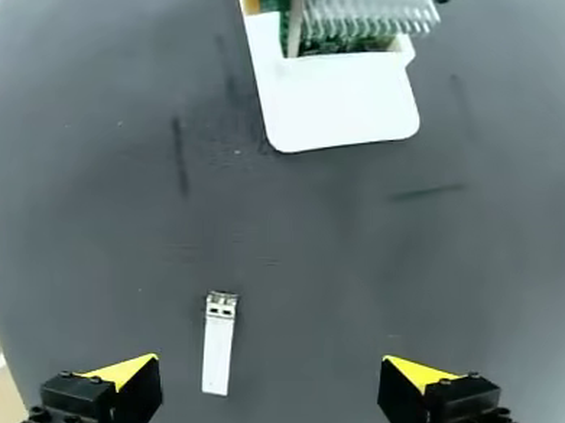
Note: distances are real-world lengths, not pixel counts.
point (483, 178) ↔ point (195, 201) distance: 17 centimeters
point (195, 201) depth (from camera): 15 centimeters
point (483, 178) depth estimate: 15 centimeters
